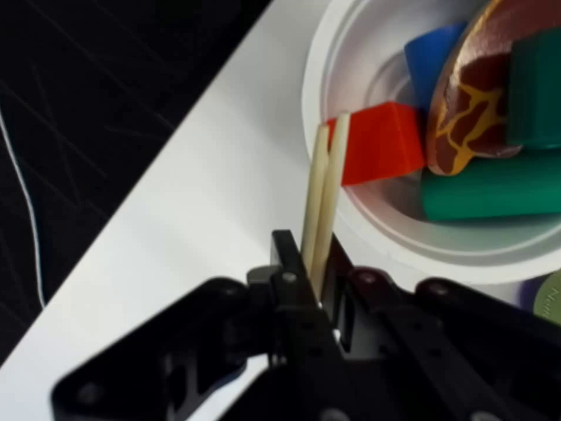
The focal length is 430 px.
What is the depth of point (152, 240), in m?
0.262
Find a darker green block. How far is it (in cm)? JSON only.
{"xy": [557, 88], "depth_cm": 16.1}
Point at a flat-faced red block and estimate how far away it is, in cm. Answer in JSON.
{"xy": [381, 143], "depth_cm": 17.9}
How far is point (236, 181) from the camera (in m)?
0.255
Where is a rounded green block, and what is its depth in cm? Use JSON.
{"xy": [501, 186], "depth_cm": 19.7}
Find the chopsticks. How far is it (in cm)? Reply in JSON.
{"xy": [331, 187], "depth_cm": 14.8}
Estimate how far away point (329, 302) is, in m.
0.143
